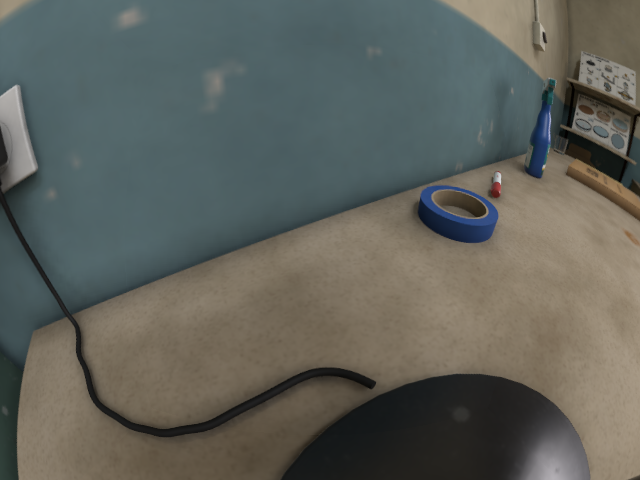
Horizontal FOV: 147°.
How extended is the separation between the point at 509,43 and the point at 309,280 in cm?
72.5

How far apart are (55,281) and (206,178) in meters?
0.215

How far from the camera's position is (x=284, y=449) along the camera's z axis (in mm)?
109

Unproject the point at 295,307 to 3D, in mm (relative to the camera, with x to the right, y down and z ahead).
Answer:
(-20, 56, 201)

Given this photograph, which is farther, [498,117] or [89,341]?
[498,117]

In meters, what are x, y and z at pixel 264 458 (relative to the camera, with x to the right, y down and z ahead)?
(-0.032, 0.128, 0.103)

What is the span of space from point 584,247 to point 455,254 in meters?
0.272

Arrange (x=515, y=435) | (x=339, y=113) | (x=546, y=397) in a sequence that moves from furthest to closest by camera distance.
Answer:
(x=339, y=113), (x=546, y=397), (x=515, y=435)

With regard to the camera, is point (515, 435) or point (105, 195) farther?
point (105, 195)

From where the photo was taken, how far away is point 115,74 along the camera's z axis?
4.77 inches

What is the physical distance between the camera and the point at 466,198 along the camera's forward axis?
31.6cm

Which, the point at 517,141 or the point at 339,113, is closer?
the point at 339,113

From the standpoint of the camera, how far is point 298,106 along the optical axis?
228mm

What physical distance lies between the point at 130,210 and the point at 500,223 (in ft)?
1.485

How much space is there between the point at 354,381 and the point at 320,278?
0.351 feet

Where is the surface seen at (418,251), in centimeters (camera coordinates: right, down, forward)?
(10.6, 1.2, 25.4)

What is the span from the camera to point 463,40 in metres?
0.283

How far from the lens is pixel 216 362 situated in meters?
0.158

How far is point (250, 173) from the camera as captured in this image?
0.784ft

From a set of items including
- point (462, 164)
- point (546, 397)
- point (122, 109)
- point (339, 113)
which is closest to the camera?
point (546, 397)

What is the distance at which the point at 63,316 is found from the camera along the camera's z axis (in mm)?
173

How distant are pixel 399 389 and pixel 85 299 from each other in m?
0.321

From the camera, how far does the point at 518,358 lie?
137 mm
